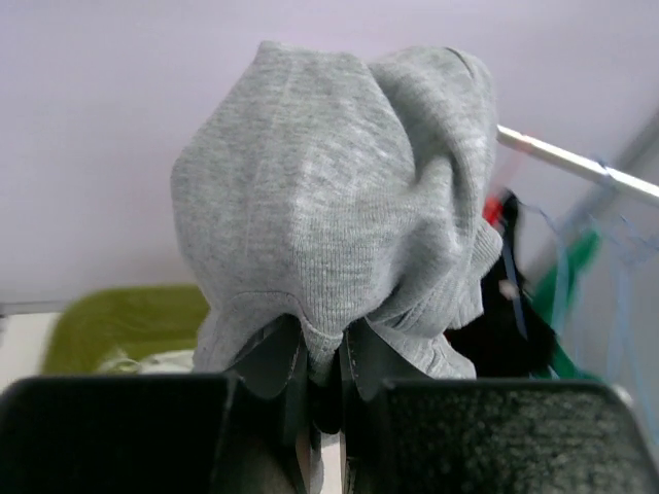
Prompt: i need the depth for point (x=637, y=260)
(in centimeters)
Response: The distance between the camera and point (x=637, y=260) comes out to 78.9 centimeters.

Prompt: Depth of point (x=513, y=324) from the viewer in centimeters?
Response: Point (x=513, y=324) sits 54.5 centimeters from the camera.

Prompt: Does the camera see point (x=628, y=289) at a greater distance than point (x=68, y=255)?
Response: yes

